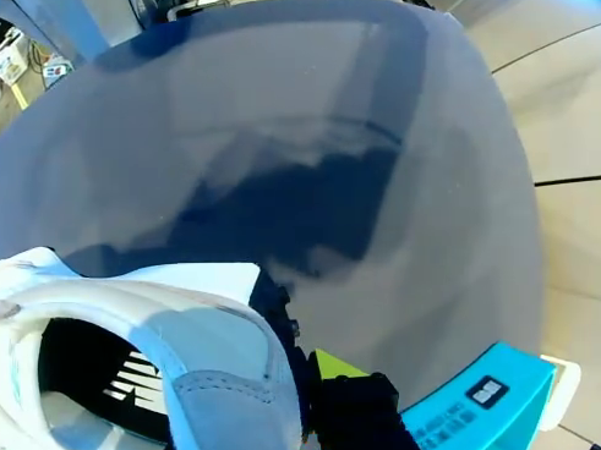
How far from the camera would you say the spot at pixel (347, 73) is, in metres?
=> Approx. 0.287 metres
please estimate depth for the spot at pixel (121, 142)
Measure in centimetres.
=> Approx. 22.9 centimetres
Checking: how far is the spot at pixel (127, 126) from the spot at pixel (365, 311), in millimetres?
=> Approx. 345 millimetres
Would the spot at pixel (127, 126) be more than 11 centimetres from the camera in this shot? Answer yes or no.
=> Yes
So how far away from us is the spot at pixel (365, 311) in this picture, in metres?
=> Approx. 0.276 metres
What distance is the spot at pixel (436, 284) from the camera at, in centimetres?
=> Approx. 29.9 centimetres
